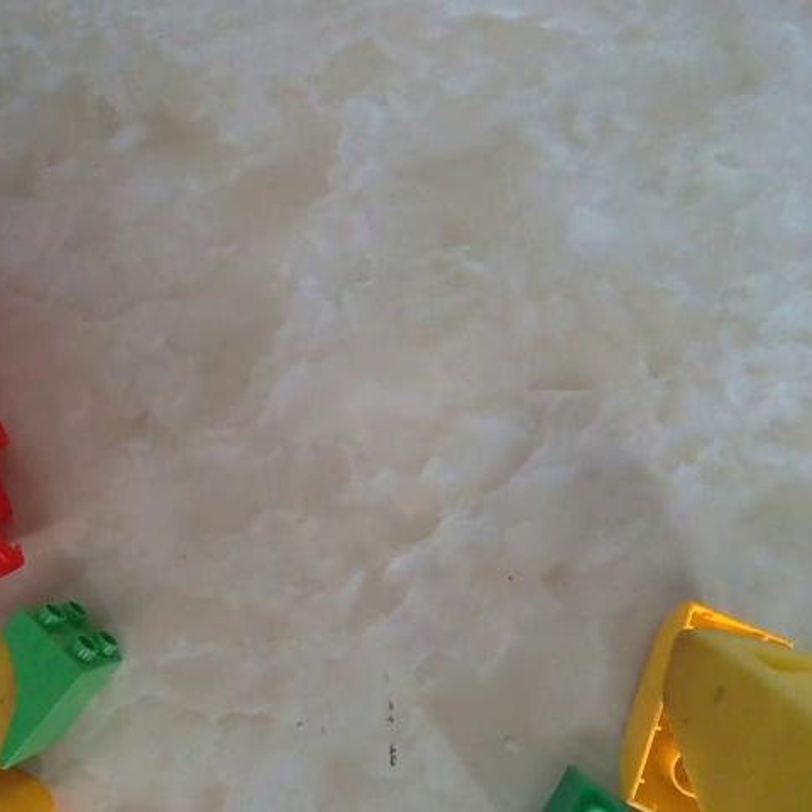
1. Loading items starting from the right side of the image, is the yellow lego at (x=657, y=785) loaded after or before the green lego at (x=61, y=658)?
before
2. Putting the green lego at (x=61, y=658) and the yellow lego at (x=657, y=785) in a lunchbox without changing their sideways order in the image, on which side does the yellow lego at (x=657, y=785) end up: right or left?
right
